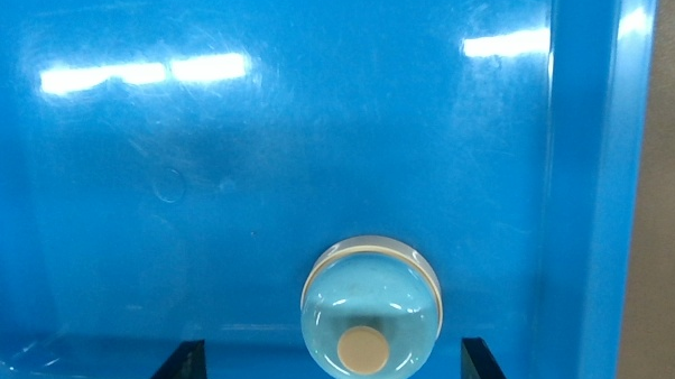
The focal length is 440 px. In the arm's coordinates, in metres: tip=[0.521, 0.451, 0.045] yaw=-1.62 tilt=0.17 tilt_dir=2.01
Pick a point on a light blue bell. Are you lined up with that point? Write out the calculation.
Light blue bell: at (370, 308)
Going straight down, the gripper lands at: (334, 342)
Error right in the image ≈ 0.013 m
Error up in the image ≈ 0.012 m
Image right, in the arm's axes = (cos(yaw), sin(yaw)) = (cos(-1.62), sin(-1.62)) = (-0.049, -0.999)
Image up, in the arm's axes = (-sin(yaw), cos(yaw)) = (0.999, -0.049)
Move = error right * image right + error up * image up = 0.013 * (-0.049, -0.999) + 0.012 * (0.999, -0.049) = (0.011, -0.014) m
Goal = tip + move = (0.521, 0.451) + (0.011, -0.014) = (0.532, 0.437) m
Length of the move = sqrt(0.011^2 + (-0.014)^2) = 0.018 m
Lined up (within 0.02 m)? 0.018 < 0.02, so yes
